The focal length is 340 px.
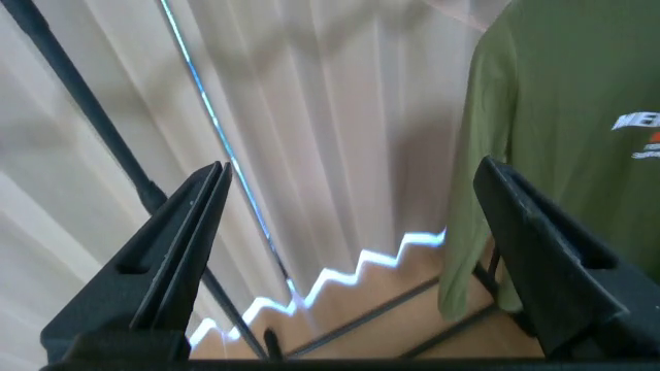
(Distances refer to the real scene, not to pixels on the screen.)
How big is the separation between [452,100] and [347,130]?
29.0 cm

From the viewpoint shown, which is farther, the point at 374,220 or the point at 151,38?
the point at 374,220

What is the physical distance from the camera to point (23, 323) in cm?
77.8

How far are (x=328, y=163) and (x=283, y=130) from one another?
16.9cm

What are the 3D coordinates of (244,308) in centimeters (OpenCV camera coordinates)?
(-26.9, 40.0, 109.0)

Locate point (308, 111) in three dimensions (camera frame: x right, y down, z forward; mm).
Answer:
(-40, -159, 722)

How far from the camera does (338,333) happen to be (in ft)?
3.536

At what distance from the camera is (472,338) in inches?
40.21

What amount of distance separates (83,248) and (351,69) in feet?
2.234

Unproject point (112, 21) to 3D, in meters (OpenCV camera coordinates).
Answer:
(-0.311, -0.239, 0.482)

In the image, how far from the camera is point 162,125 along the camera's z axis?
60.6cm

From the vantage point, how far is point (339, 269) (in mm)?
1129

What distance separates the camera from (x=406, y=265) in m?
1.213

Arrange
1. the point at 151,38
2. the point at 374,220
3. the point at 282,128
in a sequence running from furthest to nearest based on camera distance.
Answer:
the point at 374,220
the point at 282,128
the point at 151,38

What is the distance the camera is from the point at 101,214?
67.3 cm

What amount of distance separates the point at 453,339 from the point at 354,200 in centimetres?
53.6

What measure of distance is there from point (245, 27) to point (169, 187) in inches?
14.21

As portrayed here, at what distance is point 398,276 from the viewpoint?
3.898 feet

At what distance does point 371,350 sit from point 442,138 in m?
0.671

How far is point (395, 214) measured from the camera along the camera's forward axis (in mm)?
1051

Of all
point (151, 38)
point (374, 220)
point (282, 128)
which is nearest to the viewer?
point (151, 38)

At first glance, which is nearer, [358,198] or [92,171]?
[92,171]
